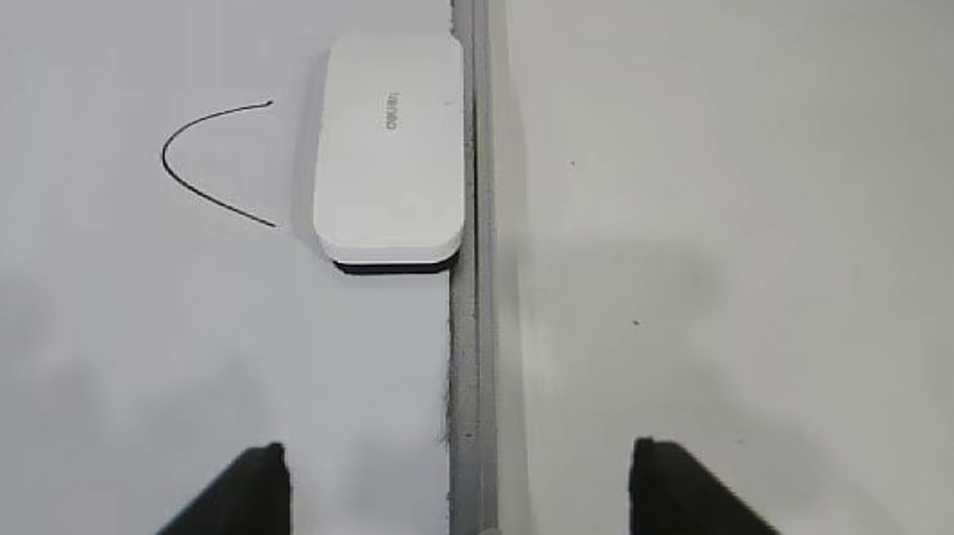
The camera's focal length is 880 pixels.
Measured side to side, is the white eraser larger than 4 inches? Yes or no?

no

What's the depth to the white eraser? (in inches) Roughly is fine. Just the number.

15

